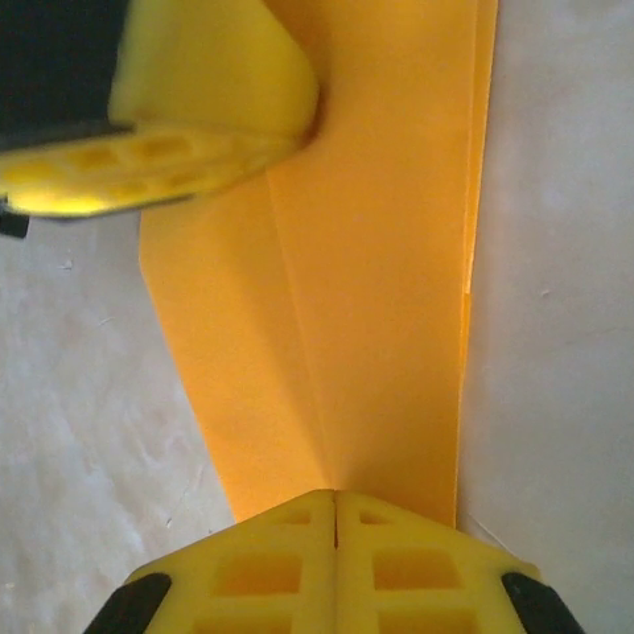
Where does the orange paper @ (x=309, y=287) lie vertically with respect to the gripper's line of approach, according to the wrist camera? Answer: Up: 3.3 cm.
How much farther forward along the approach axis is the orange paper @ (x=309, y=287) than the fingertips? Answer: 2.8 cm.
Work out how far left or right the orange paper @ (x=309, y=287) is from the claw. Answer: Left: 0.5 cm.
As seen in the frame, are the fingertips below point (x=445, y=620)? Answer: No.
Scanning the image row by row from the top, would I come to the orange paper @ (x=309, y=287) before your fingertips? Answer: Yes.
